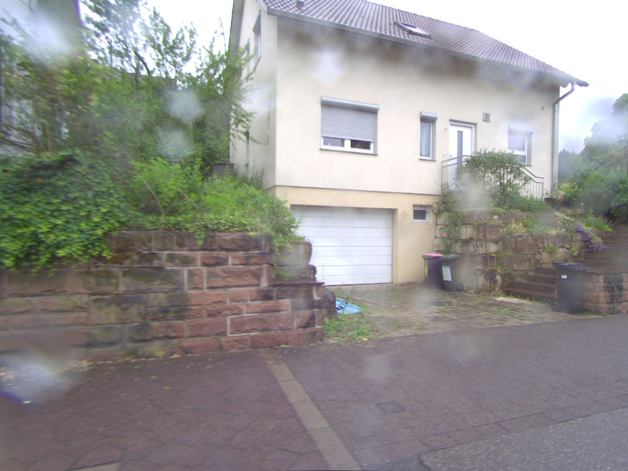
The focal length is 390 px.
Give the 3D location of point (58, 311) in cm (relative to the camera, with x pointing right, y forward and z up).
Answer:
(-267, 421, -76)

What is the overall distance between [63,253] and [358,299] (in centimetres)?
628

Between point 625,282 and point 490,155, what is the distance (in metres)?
4.62

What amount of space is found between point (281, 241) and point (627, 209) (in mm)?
11108

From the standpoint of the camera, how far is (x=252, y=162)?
1232 cm

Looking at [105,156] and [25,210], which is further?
[105,156]

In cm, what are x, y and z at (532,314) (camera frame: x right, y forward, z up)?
(416, 710, -144)

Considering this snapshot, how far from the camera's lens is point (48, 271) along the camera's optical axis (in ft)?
13.6

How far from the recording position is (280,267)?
583cm

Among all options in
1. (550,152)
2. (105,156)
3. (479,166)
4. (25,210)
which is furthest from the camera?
(550,152)

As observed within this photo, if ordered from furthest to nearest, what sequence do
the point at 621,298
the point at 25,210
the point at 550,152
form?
the point at 550,152 → the point at 621,298 → the point at 25,210

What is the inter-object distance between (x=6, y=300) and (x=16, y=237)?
0.62 metres

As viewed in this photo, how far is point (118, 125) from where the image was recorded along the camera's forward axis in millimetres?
4448

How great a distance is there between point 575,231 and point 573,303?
3886 millimetres

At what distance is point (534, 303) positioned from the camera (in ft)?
26.7

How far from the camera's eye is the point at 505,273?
9259 mm

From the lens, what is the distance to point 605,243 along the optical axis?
393 inches

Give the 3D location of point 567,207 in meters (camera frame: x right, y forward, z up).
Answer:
(8.73, 12.81, 0.91)

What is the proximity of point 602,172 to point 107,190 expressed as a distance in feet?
46.5

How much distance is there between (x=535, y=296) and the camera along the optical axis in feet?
27.0

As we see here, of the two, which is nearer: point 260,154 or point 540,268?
point 540,268

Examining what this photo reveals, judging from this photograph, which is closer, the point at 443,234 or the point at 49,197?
the point at 49,197

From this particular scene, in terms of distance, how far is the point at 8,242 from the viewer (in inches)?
157
